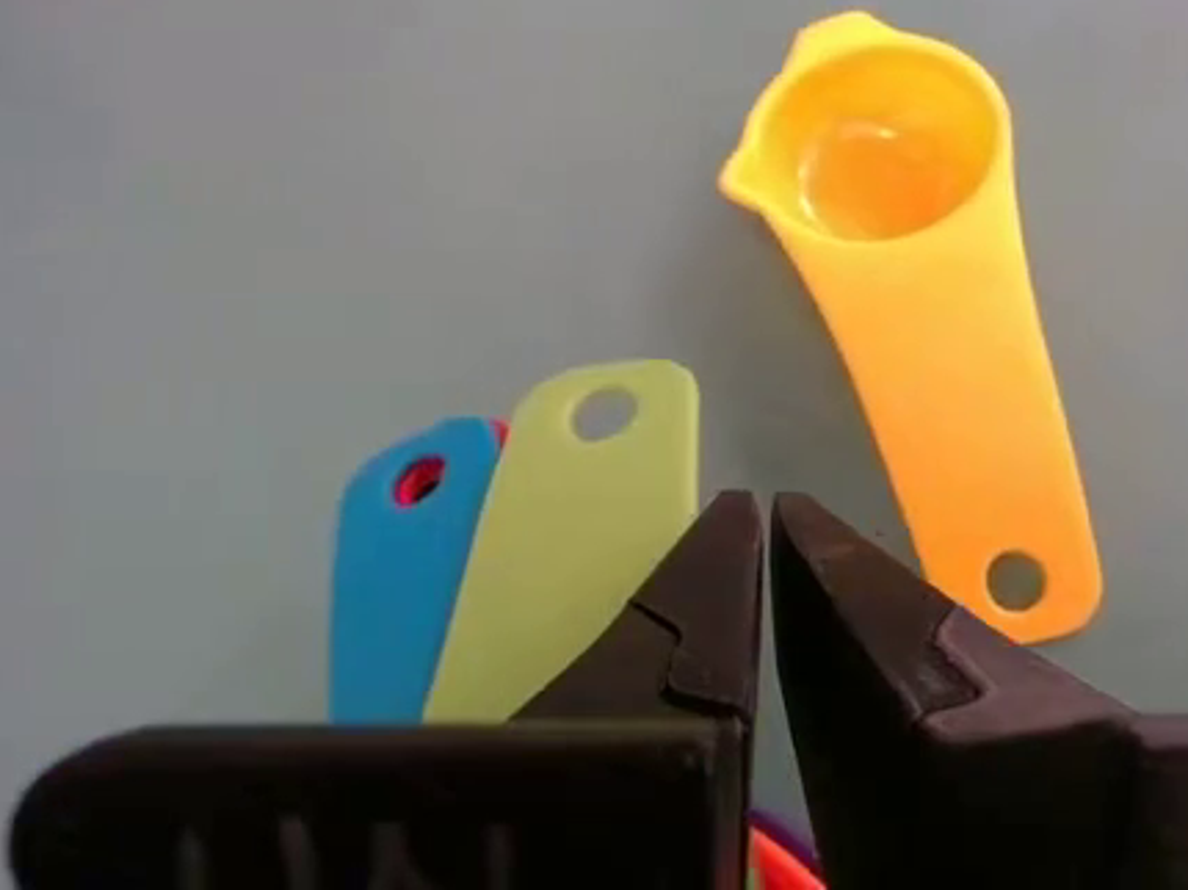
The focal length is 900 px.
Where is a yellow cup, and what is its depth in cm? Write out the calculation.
Position in the image: (868, 167)
Endpoints: (804, 32), (1101, 591)
Apparent size = √((1101 − 804)² + (591 − 32)²) = 633 px
Real size ≈ 12.7 cm
Distance from the camera = focal length × real size ÷ apparent size = 900 × 12.7 ÷ 633 = 18.1 cm
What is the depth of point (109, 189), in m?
0.267
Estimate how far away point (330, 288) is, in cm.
23.1
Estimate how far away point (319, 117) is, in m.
0.258
